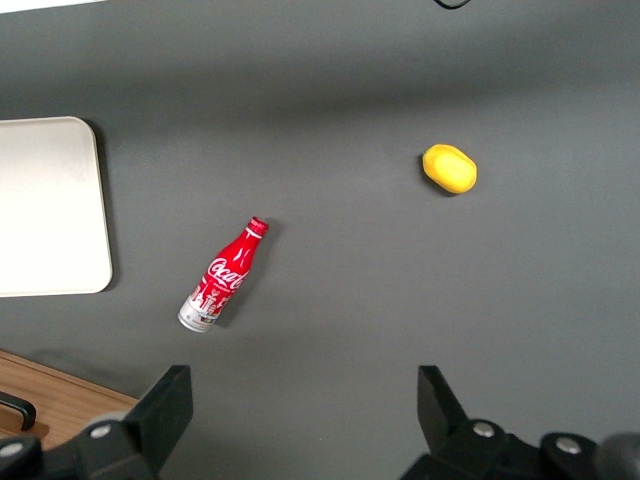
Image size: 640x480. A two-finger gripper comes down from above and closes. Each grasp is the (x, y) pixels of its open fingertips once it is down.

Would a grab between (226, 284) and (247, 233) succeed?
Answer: No

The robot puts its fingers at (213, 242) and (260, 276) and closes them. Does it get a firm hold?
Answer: Yes

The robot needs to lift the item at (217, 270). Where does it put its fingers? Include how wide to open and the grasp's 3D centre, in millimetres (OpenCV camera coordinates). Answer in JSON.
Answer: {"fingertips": [[208, 259], [247, 286]], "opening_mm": 72, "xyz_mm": [-145, 49, 581]}

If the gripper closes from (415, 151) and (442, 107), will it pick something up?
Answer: No

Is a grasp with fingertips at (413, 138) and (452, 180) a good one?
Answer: No

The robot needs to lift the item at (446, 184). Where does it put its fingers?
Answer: [[431, 189], [463, 148]]

